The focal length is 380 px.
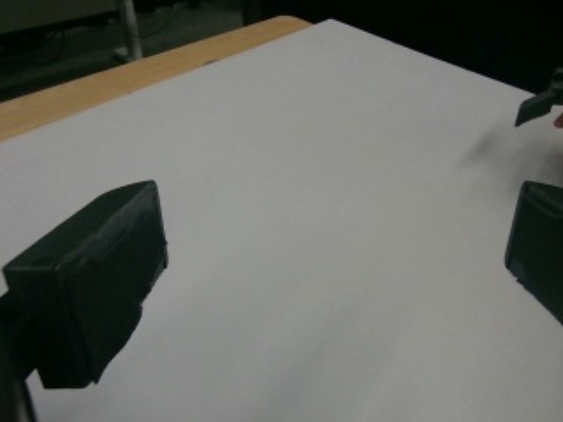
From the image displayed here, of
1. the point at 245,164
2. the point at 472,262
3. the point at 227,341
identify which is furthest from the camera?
the point at 245,164

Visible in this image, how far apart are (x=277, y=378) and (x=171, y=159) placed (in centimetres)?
22.3

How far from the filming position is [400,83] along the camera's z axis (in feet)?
1.686

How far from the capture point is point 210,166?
357 millimetres

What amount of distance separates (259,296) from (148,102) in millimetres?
269

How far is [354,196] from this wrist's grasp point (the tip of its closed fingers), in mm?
241

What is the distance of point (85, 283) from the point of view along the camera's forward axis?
0.213 ft

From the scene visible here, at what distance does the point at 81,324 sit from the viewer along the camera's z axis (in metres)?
0.064

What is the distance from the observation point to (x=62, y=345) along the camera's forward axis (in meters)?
0.063

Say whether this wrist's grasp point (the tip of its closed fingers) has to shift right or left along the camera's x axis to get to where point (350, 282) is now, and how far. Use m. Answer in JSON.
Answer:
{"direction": "right", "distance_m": 0.034}

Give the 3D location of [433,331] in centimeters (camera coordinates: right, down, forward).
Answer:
(10.5, 8.3, 25.5)

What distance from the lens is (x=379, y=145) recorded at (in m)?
0.407

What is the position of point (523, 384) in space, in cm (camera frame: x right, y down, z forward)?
(15.5, 11.1, 23.3)

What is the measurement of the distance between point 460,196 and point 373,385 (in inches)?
8.46

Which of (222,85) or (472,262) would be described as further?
(222,85)

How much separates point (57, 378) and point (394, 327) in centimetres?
22.7

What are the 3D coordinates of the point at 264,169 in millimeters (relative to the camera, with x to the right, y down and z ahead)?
(-15, -39, 362)

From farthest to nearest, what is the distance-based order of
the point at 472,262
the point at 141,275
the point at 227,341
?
the point at 472,262 > the point at 227,341 > the point at 141,275

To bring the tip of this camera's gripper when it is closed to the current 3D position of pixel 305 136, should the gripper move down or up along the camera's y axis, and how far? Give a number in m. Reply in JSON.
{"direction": "up", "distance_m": 0.082}

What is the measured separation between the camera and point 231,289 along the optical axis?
0.266 meters

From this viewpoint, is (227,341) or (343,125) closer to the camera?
(227,341)

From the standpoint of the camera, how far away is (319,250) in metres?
0.297

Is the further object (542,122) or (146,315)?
(542,122)

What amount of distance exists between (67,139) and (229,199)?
0.551 ft

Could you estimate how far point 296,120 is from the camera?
42.5 centimetres

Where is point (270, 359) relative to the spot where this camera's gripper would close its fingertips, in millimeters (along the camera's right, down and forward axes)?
(-24, 88, 122)

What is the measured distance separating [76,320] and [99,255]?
11 mm
